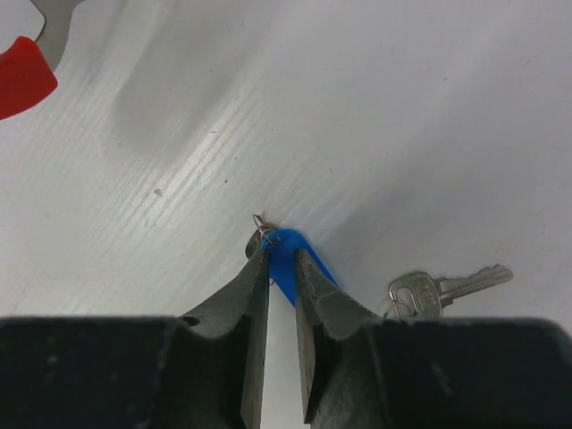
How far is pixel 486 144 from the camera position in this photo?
0.476ft

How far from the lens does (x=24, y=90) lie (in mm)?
112

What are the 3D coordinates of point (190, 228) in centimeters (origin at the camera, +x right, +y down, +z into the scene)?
(-4.3, 0.6, 15.8)

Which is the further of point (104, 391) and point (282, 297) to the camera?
point (282, 297)

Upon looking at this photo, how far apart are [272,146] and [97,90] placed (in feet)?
0.267

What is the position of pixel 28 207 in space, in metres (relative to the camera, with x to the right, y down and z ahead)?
(-0.121, -0.004, 0.162)

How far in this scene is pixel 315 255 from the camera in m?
0.155

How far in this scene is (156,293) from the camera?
0.535ft

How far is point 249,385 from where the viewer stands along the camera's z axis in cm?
6.9

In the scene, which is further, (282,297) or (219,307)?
(282,297)

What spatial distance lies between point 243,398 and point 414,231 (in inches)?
4.39

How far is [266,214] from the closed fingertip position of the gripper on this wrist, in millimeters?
20

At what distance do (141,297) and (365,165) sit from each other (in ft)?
0.391

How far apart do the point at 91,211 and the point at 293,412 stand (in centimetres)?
13.4

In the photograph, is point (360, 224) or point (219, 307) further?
point (360, 224)

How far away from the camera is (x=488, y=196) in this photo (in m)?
0.148

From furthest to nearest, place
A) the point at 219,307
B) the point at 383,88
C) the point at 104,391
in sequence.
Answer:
the point at 383,88
the point at 219,307
the point at 104,391

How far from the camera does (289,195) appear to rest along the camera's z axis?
153mm

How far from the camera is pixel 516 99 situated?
0.467ft

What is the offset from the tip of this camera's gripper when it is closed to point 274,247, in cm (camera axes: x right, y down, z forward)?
(-0.3, -0.3, 0.4)

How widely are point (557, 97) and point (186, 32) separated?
15.6cm

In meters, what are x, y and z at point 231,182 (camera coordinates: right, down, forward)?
(-0.024, -0.015, 0.154)

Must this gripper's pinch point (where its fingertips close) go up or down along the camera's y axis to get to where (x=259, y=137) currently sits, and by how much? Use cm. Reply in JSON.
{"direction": "up", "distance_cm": 5.1}

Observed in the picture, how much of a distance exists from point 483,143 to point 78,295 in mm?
196

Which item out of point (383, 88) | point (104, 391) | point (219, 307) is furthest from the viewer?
point (383, 88)

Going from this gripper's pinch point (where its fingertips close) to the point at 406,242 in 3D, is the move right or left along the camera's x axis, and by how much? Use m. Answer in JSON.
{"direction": "right", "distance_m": 0.054}

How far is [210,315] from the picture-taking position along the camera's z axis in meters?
0.077
